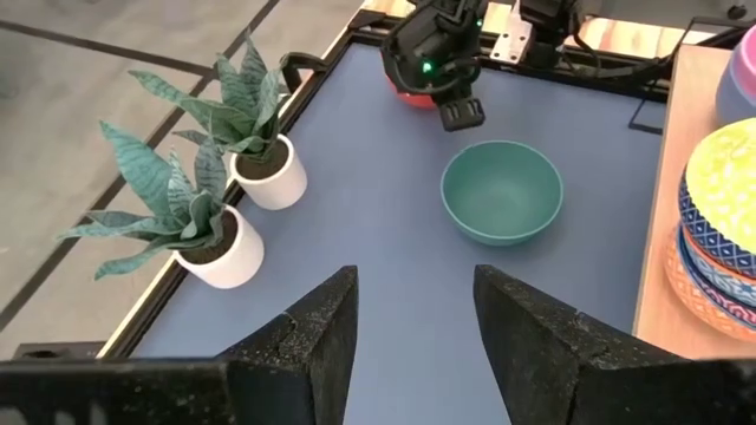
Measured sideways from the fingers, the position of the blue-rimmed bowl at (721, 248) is 0.193 m to the right.
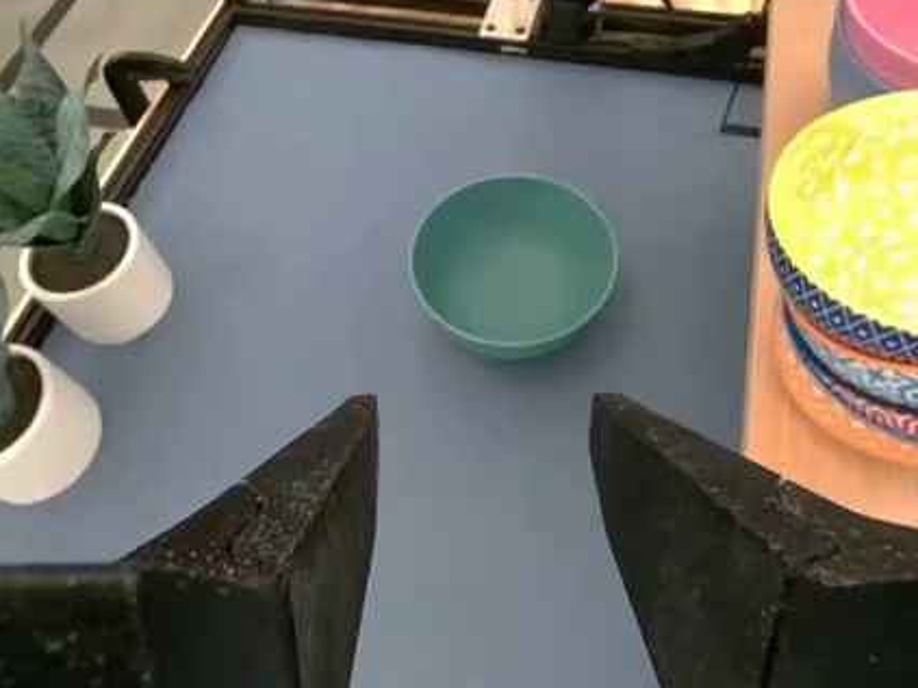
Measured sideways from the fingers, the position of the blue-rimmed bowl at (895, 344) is 0.155 m to the right.
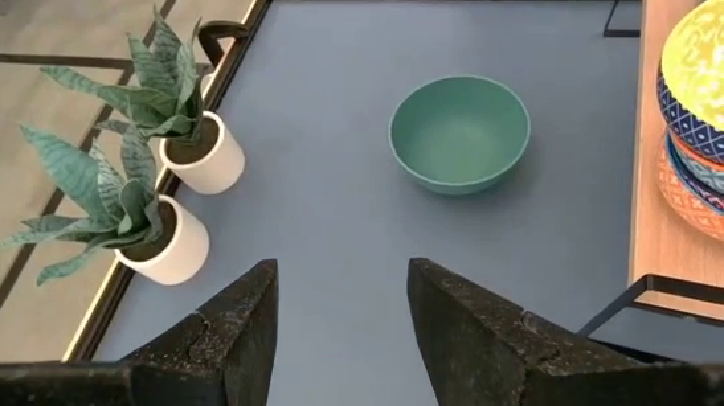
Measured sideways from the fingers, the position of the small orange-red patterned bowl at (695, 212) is 0.233 m to the right.
